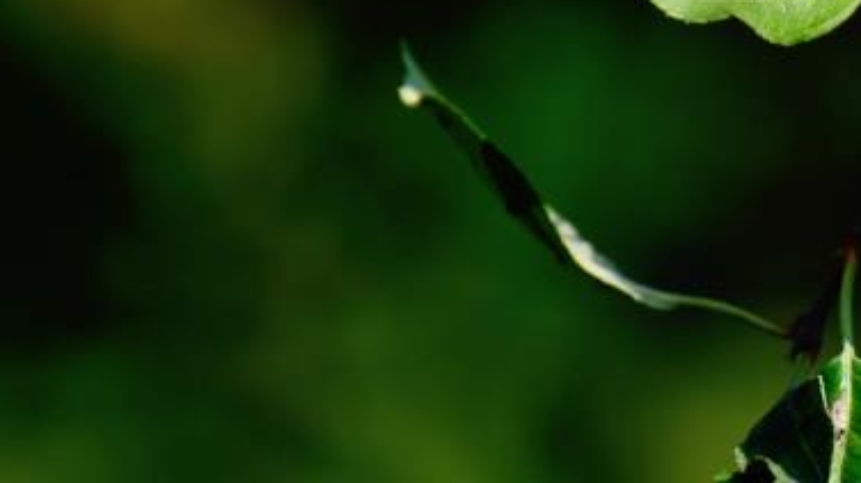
[request] Judge whether the green leaf at (539, 211) lies more than 100 cm away from the camera.
[reply] No.
